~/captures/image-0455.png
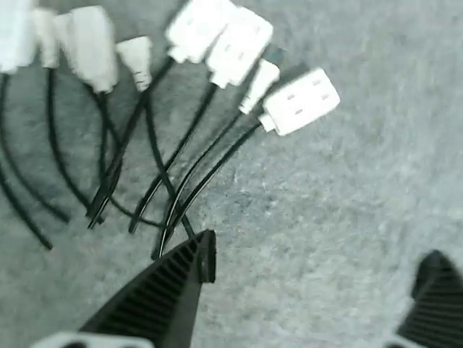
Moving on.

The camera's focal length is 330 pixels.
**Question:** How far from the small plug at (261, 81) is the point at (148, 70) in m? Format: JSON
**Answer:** {"answer_m": 0.086}

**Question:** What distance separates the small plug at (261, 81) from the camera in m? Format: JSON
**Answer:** {"answer_m": 0.235}

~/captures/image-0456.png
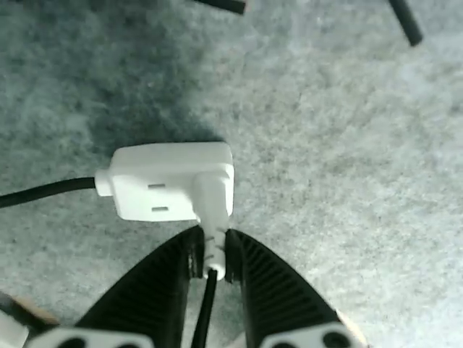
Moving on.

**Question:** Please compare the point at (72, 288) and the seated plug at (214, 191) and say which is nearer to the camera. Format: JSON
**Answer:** {"answer": "seated plug at (214, 191)"}

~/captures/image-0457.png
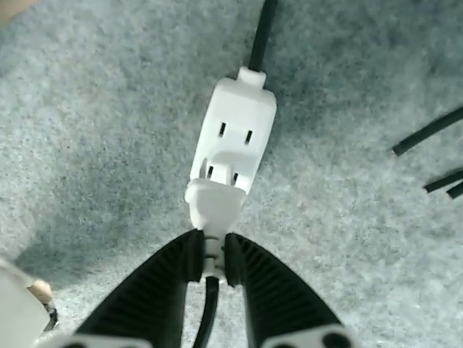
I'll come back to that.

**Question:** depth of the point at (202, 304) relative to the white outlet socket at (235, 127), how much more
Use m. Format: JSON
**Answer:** {"answer_m": 0.076}

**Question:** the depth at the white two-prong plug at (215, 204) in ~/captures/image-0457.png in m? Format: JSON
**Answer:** {"answer_m": 0.130}

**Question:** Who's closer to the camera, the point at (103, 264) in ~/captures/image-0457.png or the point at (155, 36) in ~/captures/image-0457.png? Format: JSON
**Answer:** {"answer": "point at (155, 36) in ~/captures/image-0457.png"}

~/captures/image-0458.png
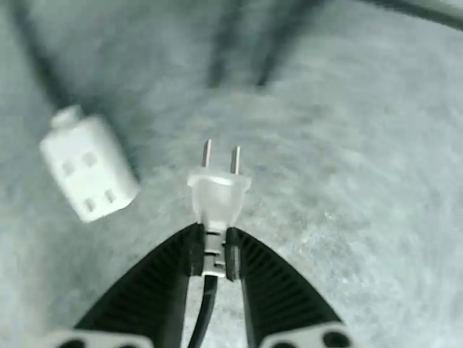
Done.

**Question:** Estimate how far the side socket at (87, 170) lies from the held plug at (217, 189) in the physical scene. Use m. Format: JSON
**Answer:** {"answer_m": 0.076}

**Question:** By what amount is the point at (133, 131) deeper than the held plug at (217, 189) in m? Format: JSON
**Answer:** {"answer_m": 0.048}

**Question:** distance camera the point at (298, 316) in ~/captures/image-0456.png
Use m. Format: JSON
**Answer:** {"answer_m": 0.084}

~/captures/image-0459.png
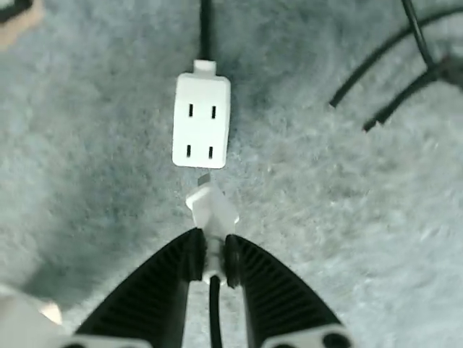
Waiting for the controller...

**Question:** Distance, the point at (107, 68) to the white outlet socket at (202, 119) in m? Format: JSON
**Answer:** {"answer_m": 0.058}

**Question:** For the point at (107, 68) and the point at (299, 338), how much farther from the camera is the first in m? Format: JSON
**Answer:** {"answer_m": 0.097}

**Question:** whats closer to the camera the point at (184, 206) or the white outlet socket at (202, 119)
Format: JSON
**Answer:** {"answer": "white outlet socket at (202, 119)"}

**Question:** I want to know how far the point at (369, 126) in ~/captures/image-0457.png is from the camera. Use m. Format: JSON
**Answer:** {"answer_m": 0.151}

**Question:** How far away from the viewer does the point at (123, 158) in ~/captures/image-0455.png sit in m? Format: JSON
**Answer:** {"answer_m": 0.247}

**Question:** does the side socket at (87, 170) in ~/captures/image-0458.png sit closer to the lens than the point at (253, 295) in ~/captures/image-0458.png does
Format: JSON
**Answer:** {"answer": false}

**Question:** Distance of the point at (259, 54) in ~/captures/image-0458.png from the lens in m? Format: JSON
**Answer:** {"answer_m": 0.171}

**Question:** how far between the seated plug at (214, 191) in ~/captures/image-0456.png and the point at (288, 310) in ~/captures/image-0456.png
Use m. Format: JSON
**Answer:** {"answer_m": 0.054}

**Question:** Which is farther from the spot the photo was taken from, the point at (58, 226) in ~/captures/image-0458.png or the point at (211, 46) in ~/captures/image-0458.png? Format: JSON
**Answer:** {"answer": "point at (58, 226) in ~/captures/image-0458.png"}

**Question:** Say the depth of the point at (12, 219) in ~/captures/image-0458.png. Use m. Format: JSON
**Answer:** {"answer_m": 0.192}

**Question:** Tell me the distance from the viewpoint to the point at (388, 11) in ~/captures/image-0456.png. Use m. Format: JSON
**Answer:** {"answer_m": 0.093}

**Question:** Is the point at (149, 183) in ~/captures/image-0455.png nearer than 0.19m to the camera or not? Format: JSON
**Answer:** {"answer": false}

